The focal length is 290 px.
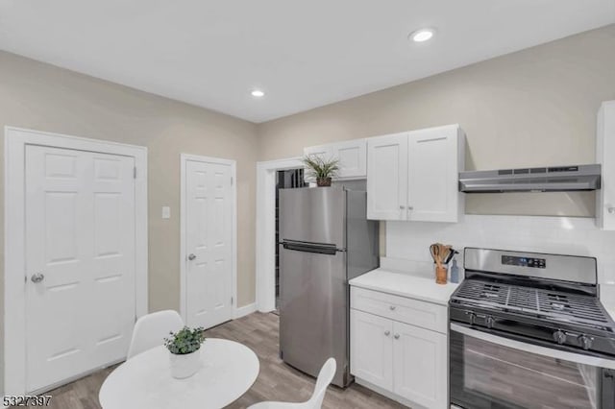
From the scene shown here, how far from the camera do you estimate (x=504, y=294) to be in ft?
6.48

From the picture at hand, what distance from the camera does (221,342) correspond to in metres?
1.84

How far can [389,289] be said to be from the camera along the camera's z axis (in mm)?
2232

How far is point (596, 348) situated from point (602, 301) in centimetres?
66

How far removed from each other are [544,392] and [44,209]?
12.1 ft

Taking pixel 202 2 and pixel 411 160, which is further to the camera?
pixel 411 160

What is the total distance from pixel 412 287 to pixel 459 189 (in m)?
0.85

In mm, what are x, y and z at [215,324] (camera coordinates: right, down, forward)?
(-1159, 1523, 3611)

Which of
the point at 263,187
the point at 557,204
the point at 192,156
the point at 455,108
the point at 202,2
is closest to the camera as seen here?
the point at 202,2

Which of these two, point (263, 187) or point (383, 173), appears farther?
point (263, 187)

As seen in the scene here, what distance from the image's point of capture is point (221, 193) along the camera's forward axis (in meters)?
3.67

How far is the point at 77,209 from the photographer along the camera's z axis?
251 cm

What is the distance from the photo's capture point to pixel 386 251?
288 cm

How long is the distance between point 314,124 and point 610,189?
2637 mm

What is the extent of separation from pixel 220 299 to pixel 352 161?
2405 mm

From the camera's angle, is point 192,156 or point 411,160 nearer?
point 411,160

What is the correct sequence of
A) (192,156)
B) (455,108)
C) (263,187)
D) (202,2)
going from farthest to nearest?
(263,187) > (192,156) > (455,108) > (202,2)

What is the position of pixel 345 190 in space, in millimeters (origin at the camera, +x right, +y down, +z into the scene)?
(322, -118, 2428)

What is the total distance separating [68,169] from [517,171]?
3.52 meters

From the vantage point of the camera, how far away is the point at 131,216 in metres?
2.86

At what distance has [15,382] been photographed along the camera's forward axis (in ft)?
7.22

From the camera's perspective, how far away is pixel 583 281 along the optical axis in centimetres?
192

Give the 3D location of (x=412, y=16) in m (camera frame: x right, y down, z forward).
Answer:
(0.67, -1.19, 1.82)
